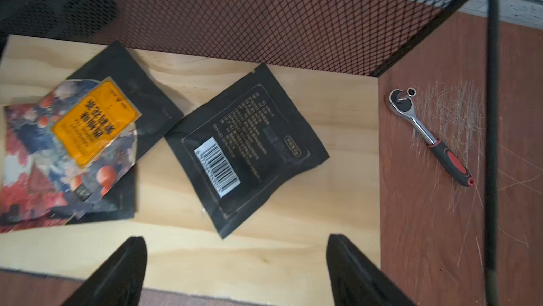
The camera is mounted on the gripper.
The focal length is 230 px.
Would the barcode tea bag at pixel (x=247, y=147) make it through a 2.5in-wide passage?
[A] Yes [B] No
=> [B] No
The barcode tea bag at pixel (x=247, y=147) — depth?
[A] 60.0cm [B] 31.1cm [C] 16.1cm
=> [C] 16.1cm
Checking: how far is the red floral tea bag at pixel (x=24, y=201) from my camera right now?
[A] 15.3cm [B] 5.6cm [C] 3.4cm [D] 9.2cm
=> [A] 15.3cm
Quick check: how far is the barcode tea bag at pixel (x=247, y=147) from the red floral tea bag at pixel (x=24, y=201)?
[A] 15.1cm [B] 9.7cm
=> [A] 15.1cm
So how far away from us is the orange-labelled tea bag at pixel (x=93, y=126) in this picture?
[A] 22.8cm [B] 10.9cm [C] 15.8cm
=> [C] 15.8cm
